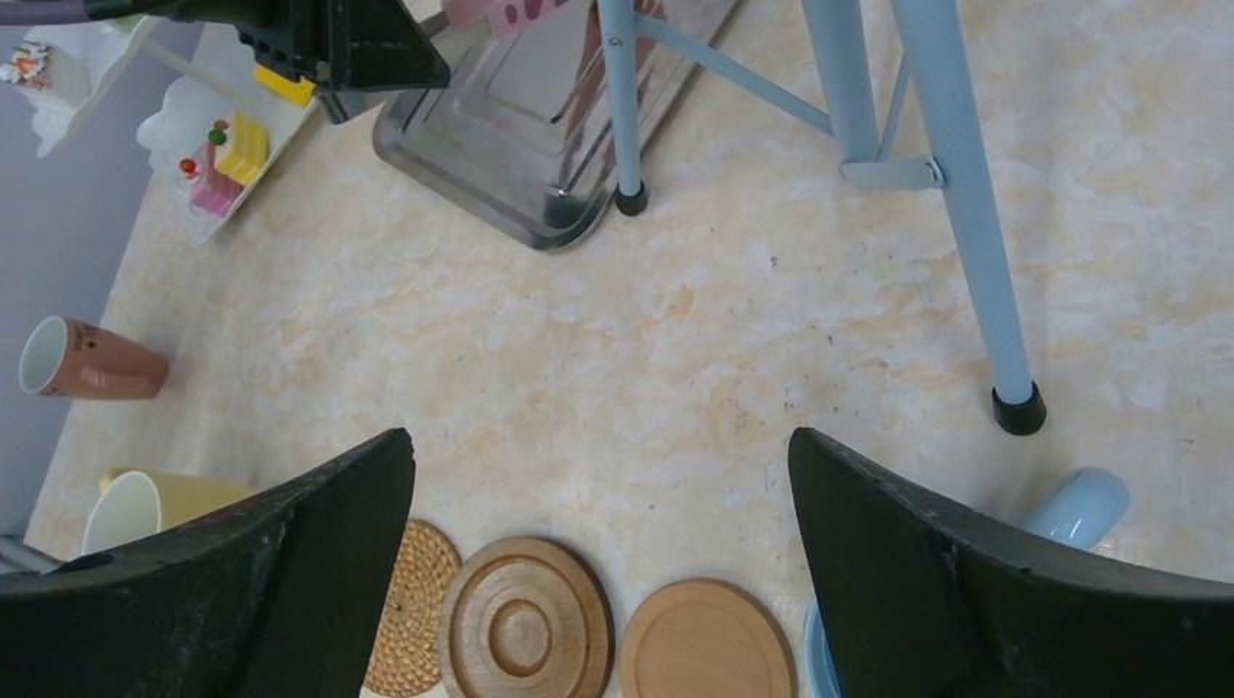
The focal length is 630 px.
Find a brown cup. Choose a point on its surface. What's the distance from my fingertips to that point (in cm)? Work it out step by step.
Where the fingertips would meet: at (600, 440), depth ≈ 14.9 cm
Brown cup: at (89, 365), depth ≈ 52.8 cm
Ahead = object depth - fingertip depth = 52.8 - 14.9 = 37.9 cm
Right of the fingertips ≈ -44.5 cm
Down from the fingertips ≈ -1.0 cm
Straight-line distance = √(ahead² + right² + down²) = √(37.9² + (-44.5)² + (-1.0)²) = 58.5 cm
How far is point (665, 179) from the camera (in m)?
0.402
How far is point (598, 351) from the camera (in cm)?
39.2
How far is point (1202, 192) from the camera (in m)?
0.275
